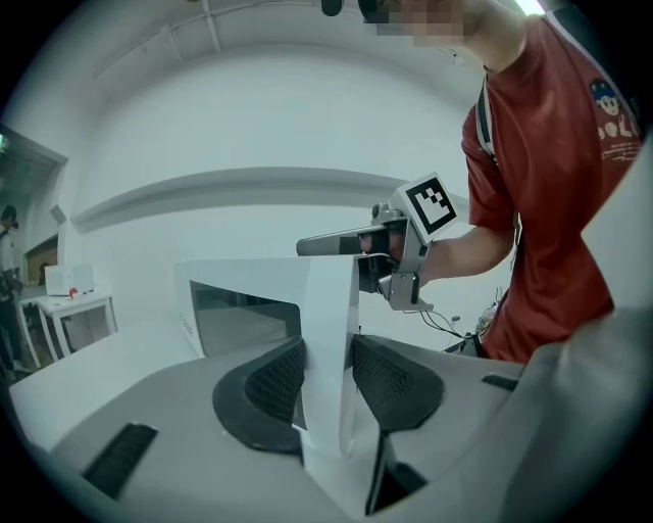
The actual distance between point x=359, y=210 and point x=309, y=140 is close to 21 in.
From point x=265, y=128 to point x=301, y=127 it is 8 in.
In terms of distance to the camera, between point x=451, y=326 and point x=309, y=140 the larger belongs to point x=451, y=326.
Seen from the camera, point x=295, y=228 lies at a depth of 35 in.
Seen from the camera, point x=301, y=127 lies at a depth of 28 in.
From the look of it, point x=344, y=140 is 30 in from the camera.
